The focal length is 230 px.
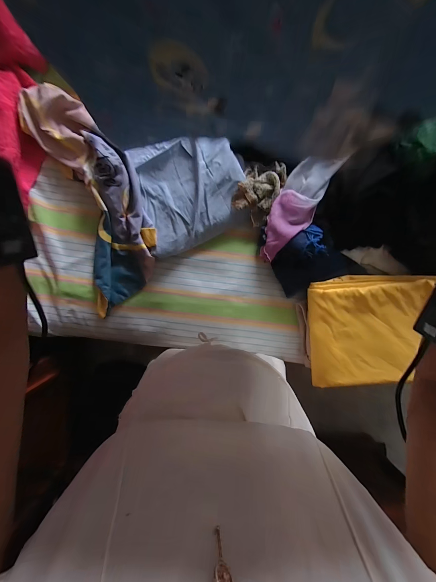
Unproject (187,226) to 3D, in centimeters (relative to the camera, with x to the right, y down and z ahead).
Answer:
(-8.6, -18.4, 64.7)

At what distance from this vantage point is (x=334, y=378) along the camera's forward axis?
2.146 feet

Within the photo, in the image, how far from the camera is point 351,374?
65.5cm

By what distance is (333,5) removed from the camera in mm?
202

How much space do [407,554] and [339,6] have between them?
0.435 metres

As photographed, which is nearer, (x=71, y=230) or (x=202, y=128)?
(x=202, y=128)

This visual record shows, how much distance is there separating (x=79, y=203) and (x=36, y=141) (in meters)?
0.186

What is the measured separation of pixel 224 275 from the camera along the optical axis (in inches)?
27.78

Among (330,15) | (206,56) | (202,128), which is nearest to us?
(330,15)

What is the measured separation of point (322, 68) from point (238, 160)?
0.417 meters

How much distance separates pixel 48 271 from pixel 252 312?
635mm

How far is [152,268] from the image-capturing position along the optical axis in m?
0.679

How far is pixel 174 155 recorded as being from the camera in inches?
25.75

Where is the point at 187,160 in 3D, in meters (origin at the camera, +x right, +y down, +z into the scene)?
(-0.087, -0.371, 0.648)

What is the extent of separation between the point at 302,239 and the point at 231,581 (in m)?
0.613

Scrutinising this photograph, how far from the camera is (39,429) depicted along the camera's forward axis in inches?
29.84

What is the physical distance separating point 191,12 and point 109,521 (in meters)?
0.464

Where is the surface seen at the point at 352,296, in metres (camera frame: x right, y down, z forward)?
(0.369, 0.016, 0.627)

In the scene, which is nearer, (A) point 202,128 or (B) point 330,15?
(B) point 330,15

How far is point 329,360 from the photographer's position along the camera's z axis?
0.655 m

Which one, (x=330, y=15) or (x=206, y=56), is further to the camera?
(x=206, y=56)

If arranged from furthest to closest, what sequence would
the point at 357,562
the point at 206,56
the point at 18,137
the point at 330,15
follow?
the point at 18,137
the point at 206,56
the point at 330,15
the point at 357,562

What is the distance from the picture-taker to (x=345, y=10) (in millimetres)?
203
